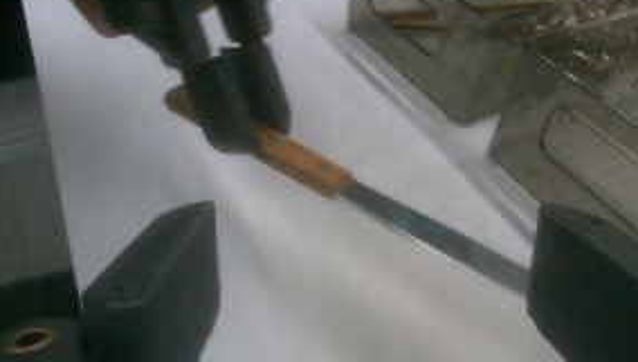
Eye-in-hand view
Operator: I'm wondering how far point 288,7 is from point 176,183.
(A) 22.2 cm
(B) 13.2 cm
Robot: (A)
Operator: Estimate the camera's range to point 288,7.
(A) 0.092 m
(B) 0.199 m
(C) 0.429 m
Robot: (C)
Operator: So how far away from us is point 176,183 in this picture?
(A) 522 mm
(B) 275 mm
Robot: (B)
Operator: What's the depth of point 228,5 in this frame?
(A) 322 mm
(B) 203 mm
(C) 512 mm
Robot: (B)
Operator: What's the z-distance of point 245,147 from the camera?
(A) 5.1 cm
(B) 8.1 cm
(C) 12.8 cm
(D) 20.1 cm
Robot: (D)
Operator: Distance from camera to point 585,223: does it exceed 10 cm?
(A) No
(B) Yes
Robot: (A)
